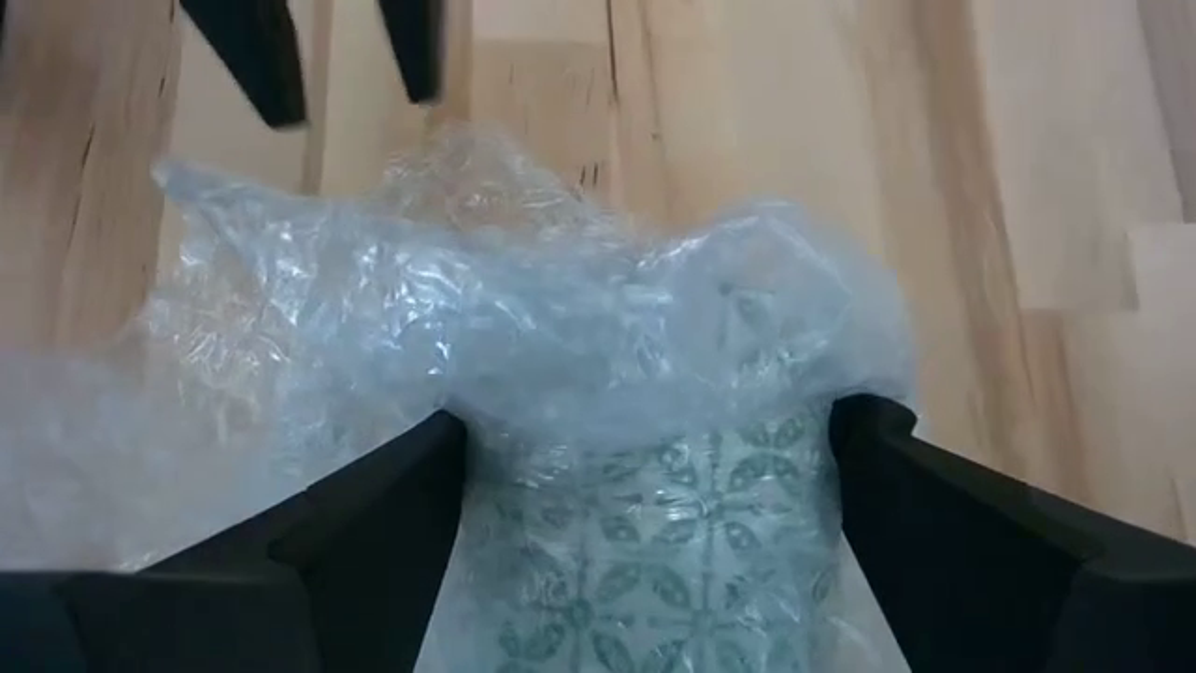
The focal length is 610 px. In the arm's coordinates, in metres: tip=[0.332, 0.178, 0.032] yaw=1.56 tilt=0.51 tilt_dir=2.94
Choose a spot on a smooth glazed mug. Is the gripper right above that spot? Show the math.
Smooth glazed mug: pixel (643, 543)
Spot straight below the gripper: (656, 441)
Offset right in the picture ≈ -0.003 m
Offset up in the picture ≈ -0.017 m
Picture right, in the arm's axes = (cos(yaw), sin(yaw)) = (cos(1.56), sin(1.56)) = (0.011, 1.000)
Picture up, in the arm's axes = (-sin(yaw), cos(yaw)) = (-1.000, 0.011)
Move = offset right × picture right + offset up × picture up = -0.003 × (0.011, 1.000) + (-0.017) × (-1.000, 0.011) = (0.017, -0.003) m
Goal = tip + move = (0.332, 0.178) + (0.017, -0.003) = (0.349, 0.175) m
Distance to move = √(0.017² + (-0.003)²) = 0.017 m
Lined up (within 0.02 m)? 0.017 < 0.02, so yes
